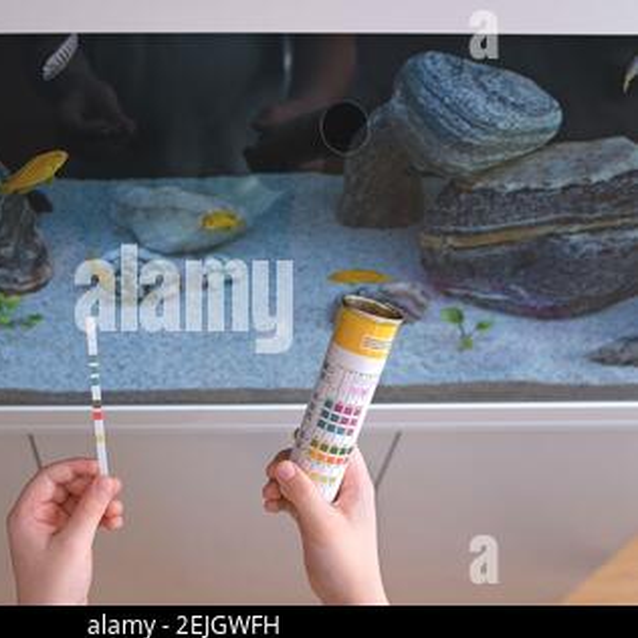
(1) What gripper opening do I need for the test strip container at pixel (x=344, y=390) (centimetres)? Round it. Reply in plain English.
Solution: That'd be about 4 centimetres.
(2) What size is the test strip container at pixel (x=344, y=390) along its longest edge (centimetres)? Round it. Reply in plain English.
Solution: That's around 12 centimetres.
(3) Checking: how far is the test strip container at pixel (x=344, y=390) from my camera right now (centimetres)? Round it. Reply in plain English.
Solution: It's about 82 centimetres away.
